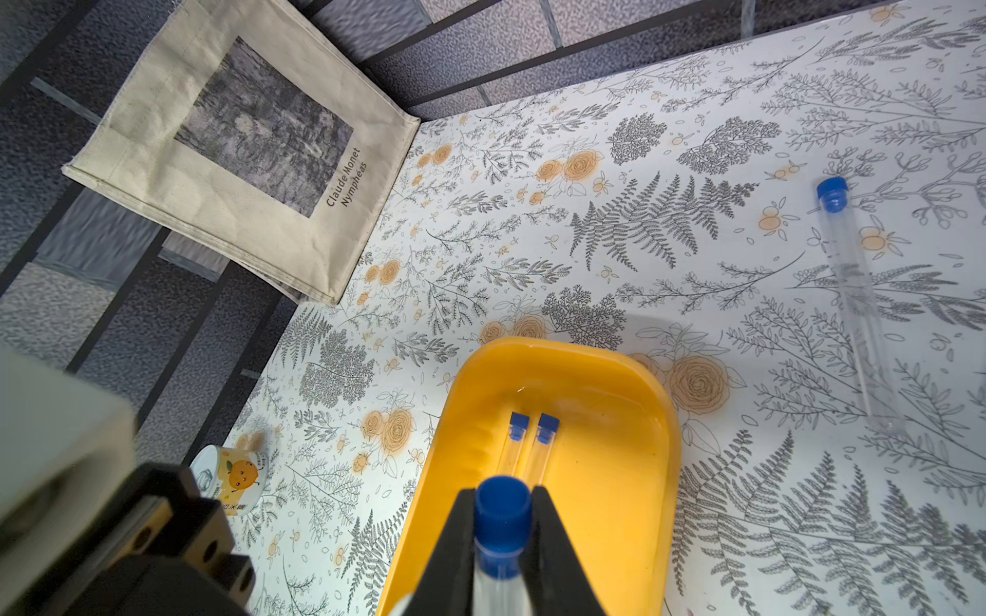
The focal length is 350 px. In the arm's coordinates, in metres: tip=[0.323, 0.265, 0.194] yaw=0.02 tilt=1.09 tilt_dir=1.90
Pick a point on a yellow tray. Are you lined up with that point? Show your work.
Yellow tray: at (614, 465)
Going straight down, the gripper lands at: (499, 507)
Error right in the image ≈ -0.009 m, ignoring height (the point only appears right of the landing spot because of the viewpoint)
Error up in the image ≈ 0.034 m
Image right, in the arm's axes = (cos(yaw), sin(yaw)) = (cos(0.02), sin(0.02)) = (1.000, 0.020)
Image up, in the arm's axes = (-sin(yaw), cos(yaw)) = (-0.020, 1.000)
Move = error right · image right + error up · image up = -0.009 · (1.000, 0.020) + 0.034 · (-0.020, 1.000) = (-0.010, 0.034) m
New position = tip + move = (0.323, 0.265) + (-0.010, 0.034) = (0.313, 0.299) m
Distance to move = √((-0.010)² + 0.034²) = 0.035 m
Lined up (within 0.02 m)? 0.035 ≥ 0.02, so no
